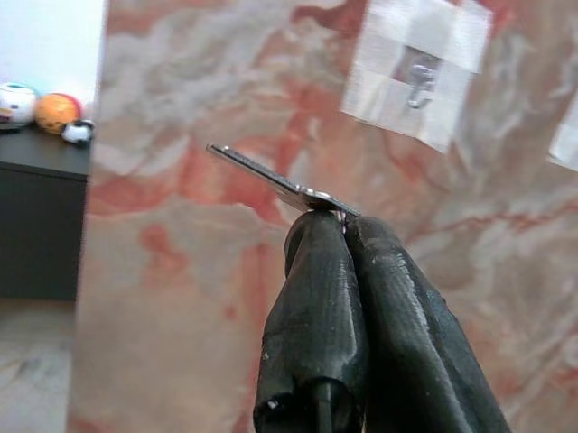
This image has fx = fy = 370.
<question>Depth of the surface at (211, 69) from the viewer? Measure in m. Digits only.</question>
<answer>0.20</answer>
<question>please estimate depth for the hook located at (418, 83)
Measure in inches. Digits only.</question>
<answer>10</answer>
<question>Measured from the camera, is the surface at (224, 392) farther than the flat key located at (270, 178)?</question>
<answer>yes</answer>
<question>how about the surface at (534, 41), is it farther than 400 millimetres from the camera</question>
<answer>no</answer>
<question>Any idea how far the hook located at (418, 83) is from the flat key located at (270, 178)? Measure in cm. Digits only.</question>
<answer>19</answer>
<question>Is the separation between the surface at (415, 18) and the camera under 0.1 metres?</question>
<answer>no</answer>
